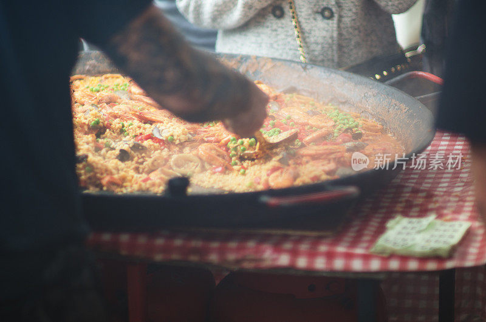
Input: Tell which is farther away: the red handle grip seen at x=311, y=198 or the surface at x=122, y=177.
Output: the surface at x=122, y=177
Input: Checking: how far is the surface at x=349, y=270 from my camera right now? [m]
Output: 1.23m
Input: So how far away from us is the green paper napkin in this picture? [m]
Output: 1.26m
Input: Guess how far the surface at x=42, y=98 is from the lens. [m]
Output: 1.08m
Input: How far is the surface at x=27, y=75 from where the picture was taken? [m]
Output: 1.06m
